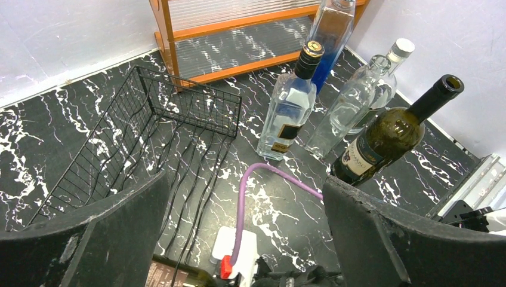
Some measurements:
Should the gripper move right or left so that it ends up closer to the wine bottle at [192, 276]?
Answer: left
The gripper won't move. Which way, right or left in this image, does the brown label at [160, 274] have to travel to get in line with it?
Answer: right
